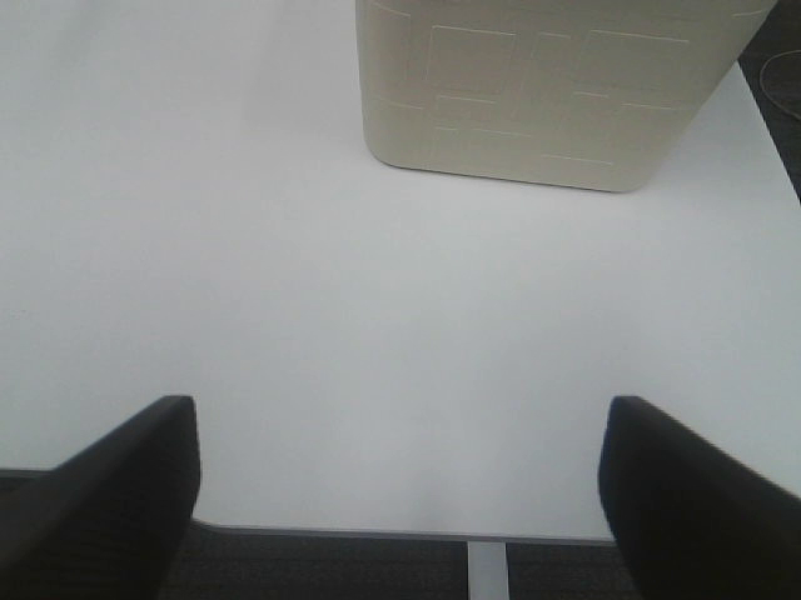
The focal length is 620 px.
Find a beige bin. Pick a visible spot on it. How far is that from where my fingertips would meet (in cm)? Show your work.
Where the fingertips would meet: at (401, 440), depth ~ 12.0 cm
Beige bin: at (551, 88), depth ~ 38.1 cm
Ahead = object depth - fingertip depth = 38.1 - 12.0 = 26.1 cm
Right of the fingertips ~ 9.1 cm
Down from the fingertips ~ -14.7 cm
Total distance = sqrt(ahead**2 + right**2 + down**2) = sqrt(26.1**2 + 9.1**2 + (-14.7)**2) = 31.3 cm
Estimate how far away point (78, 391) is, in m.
0.36
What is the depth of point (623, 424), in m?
0.11
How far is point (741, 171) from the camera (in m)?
0.48
